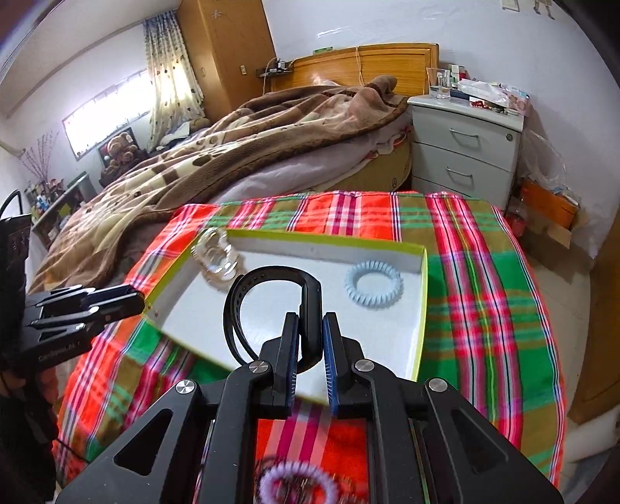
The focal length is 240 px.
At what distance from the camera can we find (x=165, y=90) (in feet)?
5.350

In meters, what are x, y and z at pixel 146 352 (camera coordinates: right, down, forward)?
(-0.187, 0.106, 0.215)

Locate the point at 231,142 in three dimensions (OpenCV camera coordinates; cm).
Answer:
(-33.2, -51.4, 91.3)

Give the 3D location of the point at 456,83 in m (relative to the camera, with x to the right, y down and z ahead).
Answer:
(0.613, -0.731, 0.632)

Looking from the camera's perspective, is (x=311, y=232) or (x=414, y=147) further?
(x=414, y=147)

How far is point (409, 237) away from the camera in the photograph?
0.861 feet

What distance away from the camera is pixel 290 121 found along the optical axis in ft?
3.069

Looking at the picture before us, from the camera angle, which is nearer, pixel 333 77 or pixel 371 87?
pixel 371 87

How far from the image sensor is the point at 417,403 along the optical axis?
0.191 feet

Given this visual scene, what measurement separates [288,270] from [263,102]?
1.409 m

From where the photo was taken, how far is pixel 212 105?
5.902ft

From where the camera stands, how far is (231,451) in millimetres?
39

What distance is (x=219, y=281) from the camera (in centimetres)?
25.4

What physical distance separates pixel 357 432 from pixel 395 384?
11.3 cm

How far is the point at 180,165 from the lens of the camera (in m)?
0.787

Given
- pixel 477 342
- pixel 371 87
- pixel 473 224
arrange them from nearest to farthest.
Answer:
pixel 477 342 → pixel 473 224 → pixel 371 87

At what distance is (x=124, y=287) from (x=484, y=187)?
2.973 feet

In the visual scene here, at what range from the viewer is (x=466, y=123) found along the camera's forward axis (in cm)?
52.4

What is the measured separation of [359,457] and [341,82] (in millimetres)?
1630

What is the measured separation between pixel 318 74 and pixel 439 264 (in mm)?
1633

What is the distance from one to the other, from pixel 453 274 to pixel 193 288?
0.987 ft

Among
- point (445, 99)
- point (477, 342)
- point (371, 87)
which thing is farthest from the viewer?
point (371, 87)
